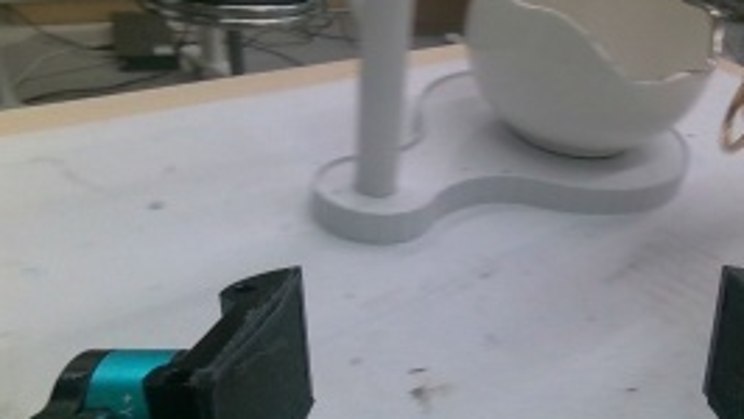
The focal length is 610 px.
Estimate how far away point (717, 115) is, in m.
0.474
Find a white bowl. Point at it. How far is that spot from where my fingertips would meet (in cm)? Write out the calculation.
Where the fingertips would meet: at (508, 342), depth ≈ 11.4 cm
White bowl: at (594, 46), depth ≈ 27.7 cm
Ahead = object depth - fingertip depth = 27.7 - 11.4 = 16.3 cm
Right of the fingertips ≈ 5.3 cm
Down from the fingertips ≈ -12.5 cm
Total distance = √(ahead² + right² + down²) = √(16.3² + 5.3² + (-12.5)²) = 21.2 cm
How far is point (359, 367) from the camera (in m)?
0.217
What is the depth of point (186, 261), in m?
0.248
